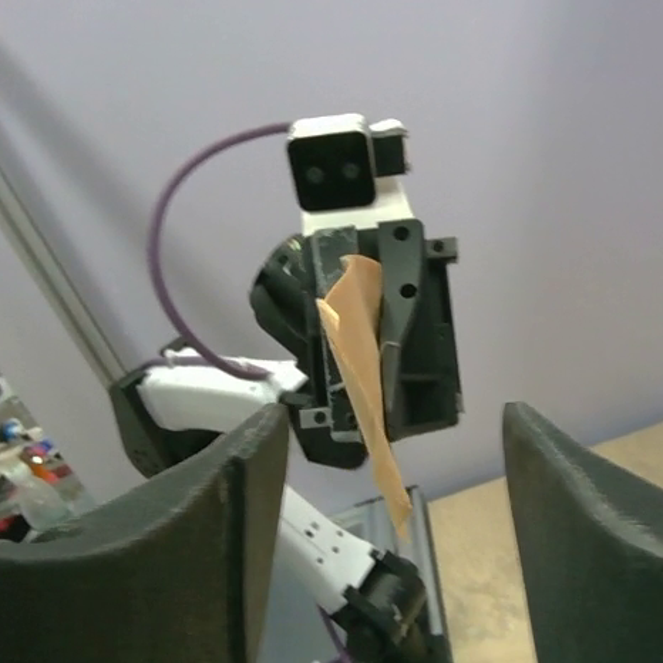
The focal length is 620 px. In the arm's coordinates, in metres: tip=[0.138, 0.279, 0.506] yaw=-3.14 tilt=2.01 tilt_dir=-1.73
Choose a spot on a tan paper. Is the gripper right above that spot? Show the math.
Tan paper: pixel (350, 309)
Spot straight below the gripper: below the picture
Error right in the picture ~ -0.016 m
Error up in the picture ~ 0.071 m
Picture right, in the arm's axes = (cos(yaw), sin(yaw)) = (cos(-3.14), sin(-3.14)) = (-1.000, -0.002)
Picture up, in the arm's axes = (-sin(yaw), cos(yaw)) = (0.002, -1.000)
Move = error right * picture right + error up * picture up = -0.016 * (-1.000, -0.002) + 0.071 * (0.002, -1.000) = (0.016, -0.071) m
Goal = tip + move = (0.138, 0.279) + (0.016, -0.071) = (0.154, 0.208) m
Length of the move = sqrt(0.016**2 + (-0.071)**2) = 0.073 m
Lined up (within 0.02 m)? 0.073 >= 0.02, so no
